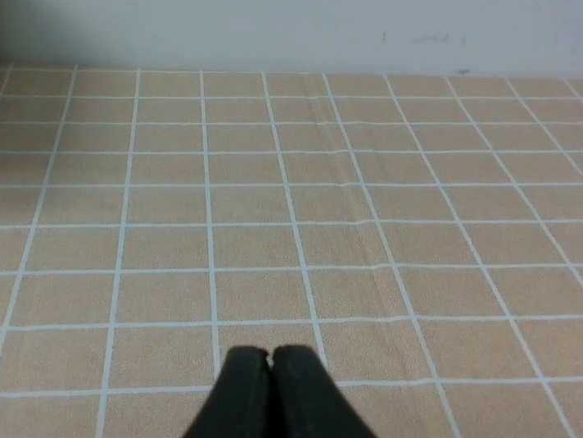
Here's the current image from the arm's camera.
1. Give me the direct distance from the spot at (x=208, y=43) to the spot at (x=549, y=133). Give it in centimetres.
~25.9 cm
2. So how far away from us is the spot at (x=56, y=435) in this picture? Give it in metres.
~0.291 m
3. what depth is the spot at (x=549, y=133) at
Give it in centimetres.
~53.1 cm
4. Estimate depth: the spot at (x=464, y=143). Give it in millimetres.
~511 mm
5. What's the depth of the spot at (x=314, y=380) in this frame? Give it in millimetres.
~101 mm
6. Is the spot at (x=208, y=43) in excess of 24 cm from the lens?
yes
